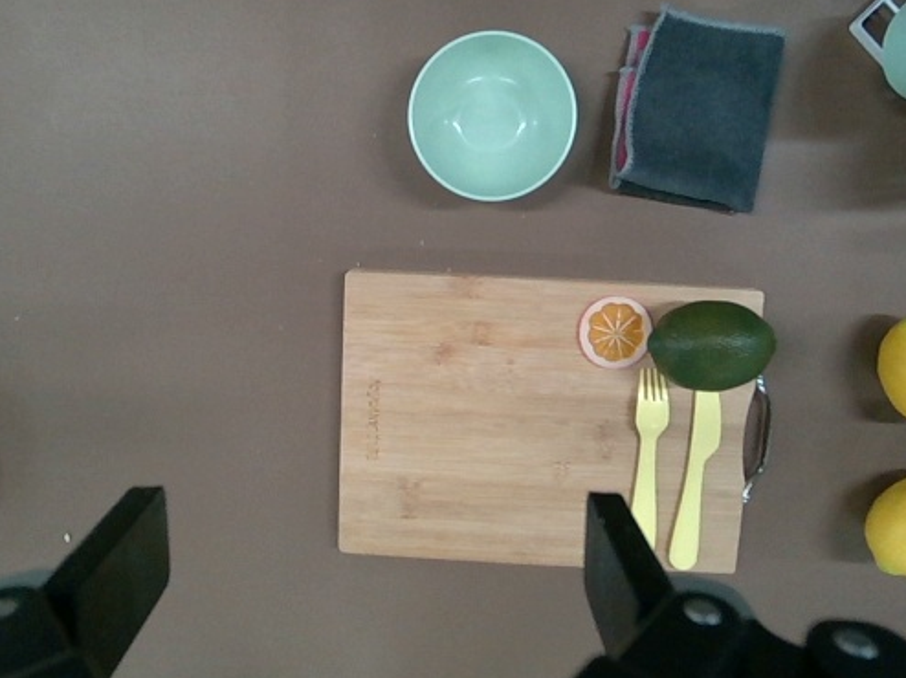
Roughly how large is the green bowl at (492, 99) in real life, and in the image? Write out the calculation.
Physical span ≈ 12.3 cm
Edges: (492, 32), (492, 200)
Span in pixels = 200 - 32 = 168 px
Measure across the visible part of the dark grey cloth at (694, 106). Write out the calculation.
Physical span ≈ 14.1 cm
Edges: (676, 201), (711, 21)
Span in pixels = √((711 - 676)² + (201 - 21)²) = 183 px
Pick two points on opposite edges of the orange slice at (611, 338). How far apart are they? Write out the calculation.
Physical span ≈ 5.7 cm
Edges: (605, 367), (622, 298)
Span in pixels = √((622 - 605)² + (367 - 298)²) = 71 px
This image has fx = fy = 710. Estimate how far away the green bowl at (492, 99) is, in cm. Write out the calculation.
Distance from the camera = focal length × physical span / span in pixels = 710 × 12.3 / 168 = 52.0 cm
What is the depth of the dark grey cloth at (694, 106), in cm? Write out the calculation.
Distance from the camera = focal length × physical span / span in pixels = 710 × 14.1 / 183 = 54.7 cm
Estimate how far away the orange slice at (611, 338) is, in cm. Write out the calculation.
Distance from the camera = focal length × physical span / span in pixels = 710 × 5.7 / 71 = 57.0 cm
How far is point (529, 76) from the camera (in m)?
0.53
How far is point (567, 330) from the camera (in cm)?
56.1
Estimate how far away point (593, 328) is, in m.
0.56
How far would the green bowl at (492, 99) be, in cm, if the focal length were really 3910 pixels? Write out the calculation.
Distance from the camera = focal length × physical span / span in pixels = 3910 × 12.3 / 168 = 286.3 cm
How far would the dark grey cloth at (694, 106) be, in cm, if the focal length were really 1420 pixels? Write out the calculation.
Distance from the camera = focal length × physical span / span in pixels = 1420 × 14.1 / 183 = 109.4 cm
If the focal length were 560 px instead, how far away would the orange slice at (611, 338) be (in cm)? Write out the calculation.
Distance from the camera = focal length × physical span / span in pixels = 560 × 5.7 / 71 = 45.0 cm
